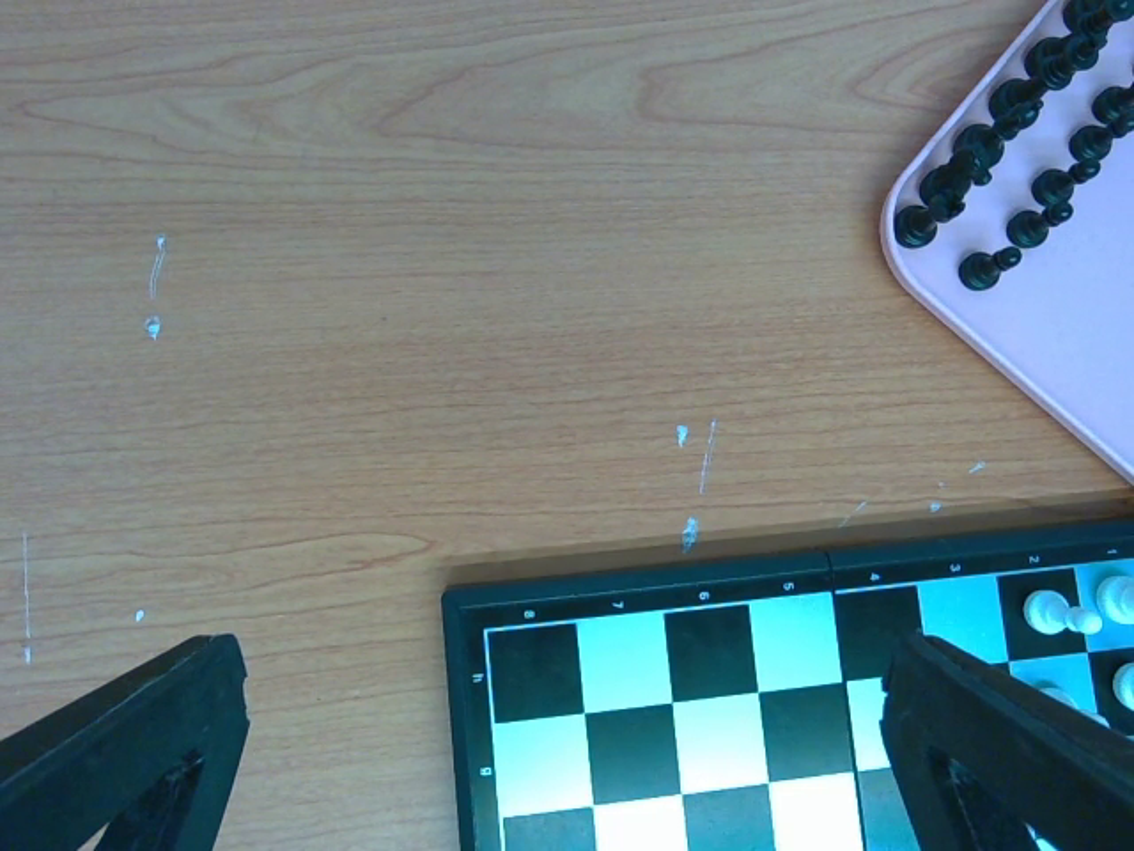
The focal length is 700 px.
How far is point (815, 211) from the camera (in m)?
0.282
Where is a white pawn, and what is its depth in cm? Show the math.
Location: (1049, 612)
Endpoints: (1025, 612), (1095, 612)
Apparent size = 1095 - 1025 = 70 px
Physical size ≈ 2.7 cm
Depth = focal length × physical size / apparent size = 700 × 2.7 / 70 = 27.0 cm
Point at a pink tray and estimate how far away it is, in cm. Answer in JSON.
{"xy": [1053, 327], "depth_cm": 28.2}
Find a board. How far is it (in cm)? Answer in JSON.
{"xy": [686, 708], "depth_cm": 24.4}
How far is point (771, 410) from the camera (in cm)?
27.3
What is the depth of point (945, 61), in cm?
29.3
